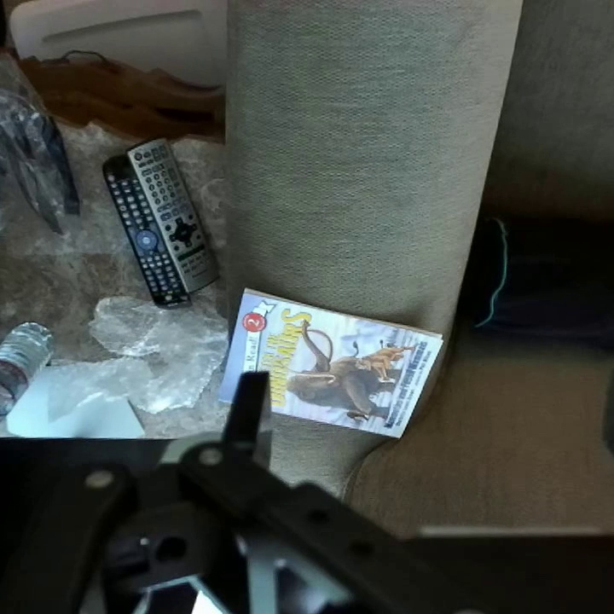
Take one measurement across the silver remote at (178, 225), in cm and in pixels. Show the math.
Physical span ~ 19.3 cm
Edge pixels: (144, 142), (204, 286)
Apparent span = sqrt((204 - 144)**2 + (286 - 142)**2) = 156 px
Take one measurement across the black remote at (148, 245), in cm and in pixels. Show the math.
Physical span ~ 20.3 cm
Edge pixels: (111, 158), (174, 306)
Apparent span = sqrt((174 - 111)**2 + (306 - 158)**2) = 161 px
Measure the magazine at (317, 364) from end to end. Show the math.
Physical span ~ 23.5 cm
Edge pixels: (231, 344), (422, 389)
Apparent span = sqrt((422 - 231)**2 + (389 - 344)**2) = 196 px
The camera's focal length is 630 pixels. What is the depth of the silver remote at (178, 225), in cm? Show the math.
Depth = focal length * physical span / apparent span = 630 * 19.3 / 156 = 77.9 cm
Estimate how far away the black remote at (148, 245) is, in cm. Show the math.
Depth = focal length * physical span / apparent span = 630 * 20.3 / 161 = 79.4 cm
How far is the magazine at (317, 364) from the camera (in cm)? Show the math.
Depth = focal length * physical span / apparent span = 630 * 23.5 / 196 = 75.5 cm
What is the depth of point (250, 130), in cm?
61.0
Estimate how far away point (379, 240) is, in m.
0.657
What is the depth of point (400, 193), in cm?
63.1
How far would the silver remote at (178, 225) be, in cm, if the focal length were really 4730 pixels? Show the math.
Depth = focal length * physical span / apparent span = 4730 * 19.3 / 156 = 585.2 cm
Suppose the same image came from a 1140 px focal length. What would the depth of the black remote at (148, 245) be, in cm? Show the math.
Depth = focal length * physical span / apparent span = 1140 * 20.3 / 161 = 143.7 cm
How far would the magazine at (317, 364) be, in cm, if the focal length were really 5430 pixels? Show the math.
Depth = focal length * physical span / apparent span = 5430 * 23.5 / 196 = 651.0 cm
